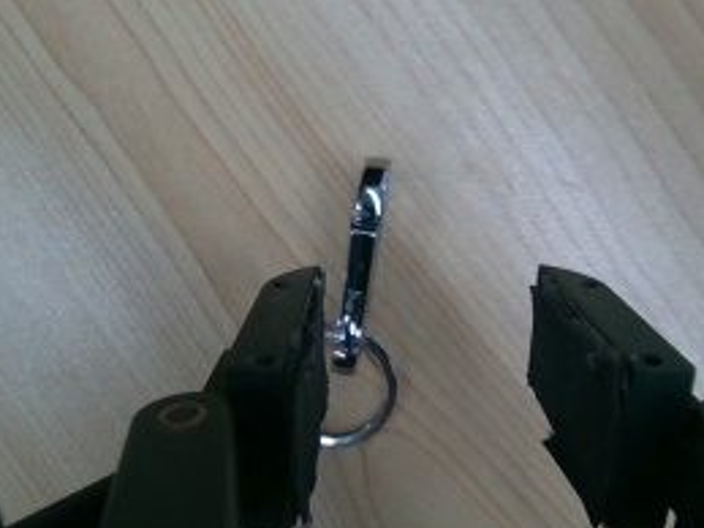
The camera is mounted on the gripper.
Query: What's the camera's distance to the clip at pixel (357, 303) (centimeters)? Round it. Just the number.
Result: 14
Query: How far away does the point at (175, 273) sit from the point where this was shot (centimeters)? Round it. Just the number.
Result: 14
Query: How far from the camera would you say the point at (96, 259) is (centimeters)? Round it. Just the number.
Result: 15
